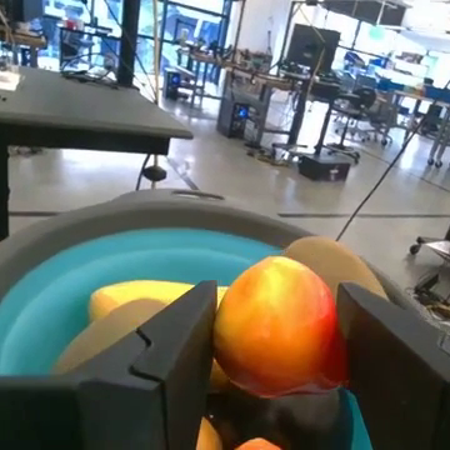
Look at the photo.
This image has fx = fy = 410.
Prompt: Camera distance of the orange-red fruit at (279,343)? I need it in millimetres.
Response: about 82 mm

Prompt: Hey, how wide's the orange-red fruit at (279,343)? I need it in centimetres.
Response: about 2.7 cm

